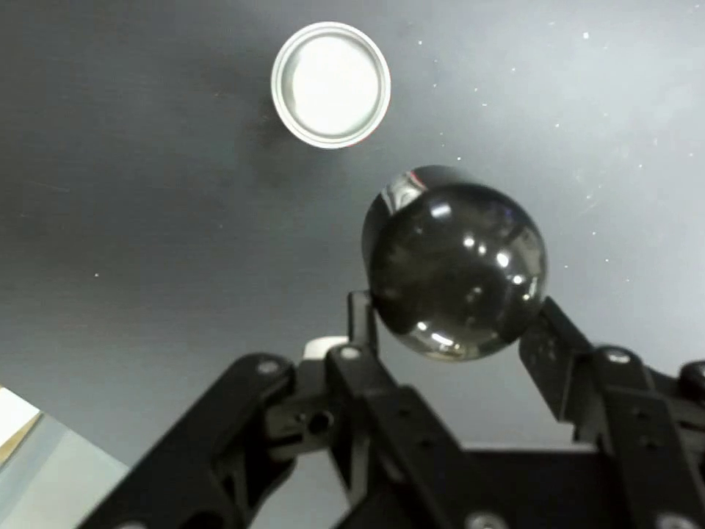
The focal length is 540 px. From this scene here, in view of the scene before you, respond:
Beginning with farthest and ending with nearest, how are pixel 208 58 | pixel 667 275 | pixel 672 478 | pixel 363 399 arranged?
pixel 667 275 > pixel 208 58 > pixel 363 399 > pixel 672 478

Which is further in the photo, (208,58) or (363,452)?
(208,58)

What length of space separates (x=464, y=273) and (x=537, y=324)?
1.25 inches

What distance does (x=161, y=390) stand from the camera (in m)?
0.43

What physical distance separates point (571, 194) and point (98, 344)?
378mm

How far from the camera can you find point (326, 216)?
395mm

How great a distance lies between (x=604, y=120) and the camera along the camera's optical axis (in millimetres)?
380

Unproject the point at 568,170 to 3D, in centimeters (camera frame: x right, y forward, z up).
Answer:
(15.6, 39.0, 6.8)

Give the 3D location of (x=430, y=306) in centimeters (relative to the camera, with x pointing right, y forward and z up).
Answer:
(2.1, 14.4, -1.1)

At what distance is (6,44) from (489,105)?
0.32 meters

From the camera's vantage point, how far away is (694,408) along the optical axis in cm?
11.4

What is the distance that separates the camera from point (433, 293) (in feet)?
0.47

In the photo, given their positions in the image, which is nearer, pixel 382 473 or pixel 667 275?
pixel 382 473

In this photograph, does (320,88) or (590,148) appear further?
(590,148)

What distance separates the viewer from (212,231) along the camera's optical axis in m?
0.40

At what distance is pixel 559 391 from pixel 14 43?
1.283ft

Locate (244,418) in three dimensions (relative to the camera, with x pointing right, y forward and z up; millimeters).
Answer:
(-20, 99, -28)

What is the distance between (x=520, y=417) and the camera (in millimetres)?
454

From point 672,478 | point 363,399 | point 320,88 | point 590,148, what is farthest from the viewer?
point 590,148

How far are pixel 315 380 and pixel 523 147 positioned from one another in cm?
31.3

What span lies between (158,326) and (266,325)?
83 millimetres

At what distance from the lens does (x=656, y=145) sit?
387 millimetres

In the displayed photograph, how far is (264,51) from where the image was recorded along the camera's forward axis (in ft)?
1.18
